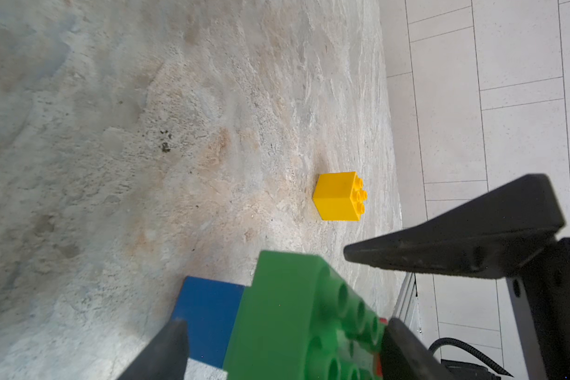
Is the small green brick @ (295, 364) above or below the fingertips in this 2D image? The small green brick @ (295, 364) appears below the fingertips in the 2D image.
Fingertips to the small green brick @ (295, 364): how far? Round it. Something like 3 cm.
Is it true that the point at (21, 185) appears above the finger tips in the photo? Yes.
